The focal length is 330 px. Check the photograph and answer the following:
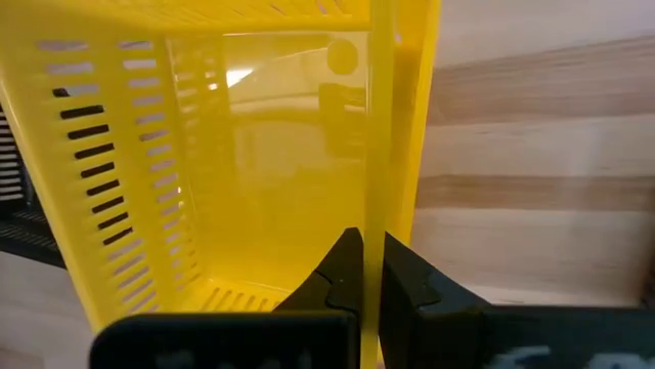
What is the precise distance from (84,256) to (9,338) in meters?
0.33

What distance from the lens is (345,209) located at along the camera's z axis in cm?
18.8

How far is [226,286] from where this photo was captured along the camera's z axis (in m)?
0.22

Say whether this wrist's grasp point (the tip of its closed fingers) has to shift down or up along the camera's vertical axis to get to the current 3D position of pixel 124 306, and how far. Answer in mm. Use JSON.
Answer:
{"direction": "down", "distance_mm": 44}

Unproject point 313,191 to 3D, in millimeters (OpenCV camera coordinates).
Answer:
(-12, 3, 190)

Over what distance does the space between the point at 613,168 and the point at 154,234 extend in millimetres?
236

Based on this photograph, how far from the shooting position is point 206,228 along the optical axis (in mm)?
217

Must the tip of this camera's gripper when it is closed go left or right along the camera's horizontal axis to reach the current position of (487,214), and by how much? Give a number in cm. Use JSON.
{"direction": "right", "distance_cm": 7.0}

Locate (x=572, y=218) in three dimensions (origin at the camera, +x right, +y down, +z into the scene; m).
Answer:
(0.117, 0.016, 0.161)

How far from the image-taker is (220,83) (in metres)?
0.19

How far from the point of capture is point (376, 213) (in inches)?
2.86

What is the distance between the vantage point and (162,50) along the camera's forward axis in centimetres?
18.2

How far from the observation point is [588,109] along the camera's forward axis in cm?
15.1

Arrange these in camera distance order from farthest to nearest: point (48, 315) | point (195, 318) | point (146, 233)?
point (48, 315)
point (146, 233)
point (195, 318)

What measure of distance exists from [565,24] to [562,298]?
0.436 ft

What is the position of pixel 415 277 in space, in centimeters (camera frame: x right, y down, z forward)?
(1.7, 2.0, 7.0)

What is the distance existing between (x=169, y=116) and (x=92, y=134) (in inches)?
1.82

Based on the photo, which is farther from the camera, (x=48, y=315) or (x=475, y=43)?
(x=48, y=315)

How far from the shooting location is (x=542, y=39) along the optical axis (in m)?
0.15

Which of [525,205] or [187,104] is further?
[187,104]

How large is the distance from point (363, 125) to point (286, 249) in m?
0.09

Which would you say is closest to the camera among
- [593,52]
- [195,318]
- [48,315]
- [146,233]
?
[195,318]

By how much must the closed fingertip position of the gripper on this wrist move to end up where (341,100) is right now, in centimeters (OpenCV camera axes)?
(-0.7, -6.2, 6.2)

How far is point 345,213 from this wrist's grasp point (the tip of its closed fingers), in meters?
0.08

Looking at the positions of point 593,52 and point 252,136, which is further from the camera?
point 252,136

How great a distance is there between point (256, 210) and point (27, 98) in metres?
0.12

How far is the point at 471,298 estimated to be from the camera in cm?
6.3
